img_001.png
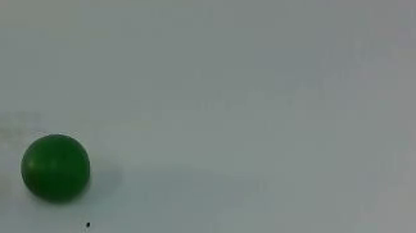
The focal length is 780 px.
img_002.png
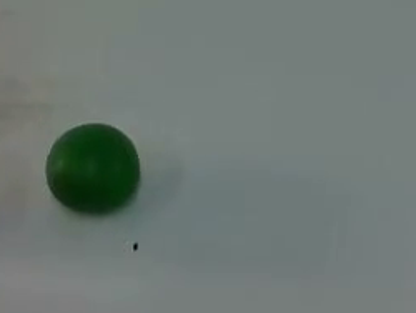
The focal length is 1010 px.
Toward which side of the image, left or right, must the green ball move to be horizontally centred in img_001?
right
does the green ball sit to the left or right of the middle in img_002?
left
